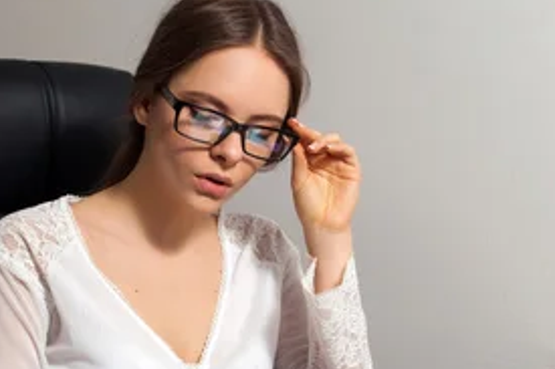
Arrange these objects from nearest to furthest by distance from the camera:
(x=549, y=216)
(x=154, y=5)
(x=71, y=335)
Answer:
1. (x=71, y=335)
2. (x=549, y=216)
3. (x=154, y=5)

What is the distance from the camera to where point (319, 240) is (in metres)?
1.89

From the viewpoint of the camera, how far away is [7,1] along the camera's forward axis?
303 centimetres

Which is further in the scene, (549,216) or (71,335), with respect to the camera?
(549,216)

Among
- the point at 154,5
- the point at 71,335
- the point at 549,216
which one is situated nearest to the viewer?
the point at 71,335

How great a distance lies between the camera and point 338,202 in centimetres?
191

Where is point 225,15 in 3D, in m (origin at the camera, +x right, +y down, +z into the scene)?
(-0.06, -0.20, 1.84)

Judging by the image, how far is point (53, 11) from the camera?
2964 millimetres

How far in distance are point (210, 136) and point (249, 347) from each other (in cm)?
28

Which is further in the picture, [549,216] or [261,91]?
[549,216]

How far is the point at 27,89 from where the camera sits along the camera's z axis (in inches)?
84.7

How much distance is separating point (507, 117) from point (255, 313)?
676 mm

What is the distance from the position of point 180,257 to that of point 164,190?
0.09m

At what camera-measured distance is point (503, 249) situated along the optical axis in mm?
2417

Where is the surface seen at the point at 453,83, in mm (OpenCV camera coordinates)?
(278, -160, 2457)

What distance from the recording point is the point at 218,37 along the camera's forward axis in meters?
1.82

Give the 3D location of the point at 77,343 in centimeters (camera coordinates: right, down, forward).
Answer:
(-23, 18, 178)

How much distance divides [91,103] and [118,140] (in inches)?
2.5

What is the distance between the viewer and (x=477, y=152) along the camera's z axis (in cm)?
244

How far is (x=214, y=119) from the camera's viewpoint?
1780 mm

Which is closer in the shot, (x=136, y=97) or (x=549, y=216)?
(x=136, y=97)

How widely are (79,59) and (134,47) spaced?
0.13 m

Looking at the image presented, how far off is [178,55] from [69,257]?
0.27 m
